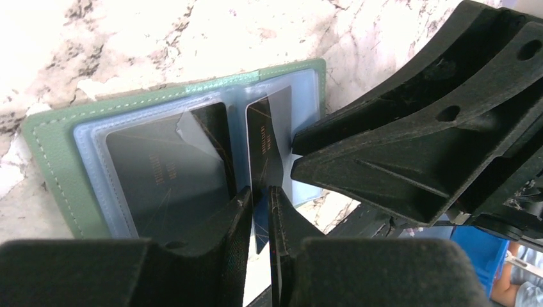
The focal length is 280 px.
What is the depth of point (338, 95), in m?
0.210
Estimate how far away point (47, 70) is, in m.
0.092
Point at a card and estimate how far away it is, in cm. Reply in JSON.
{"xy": [170, 153], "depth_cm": 11.9}
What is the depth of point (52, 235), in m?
0.106
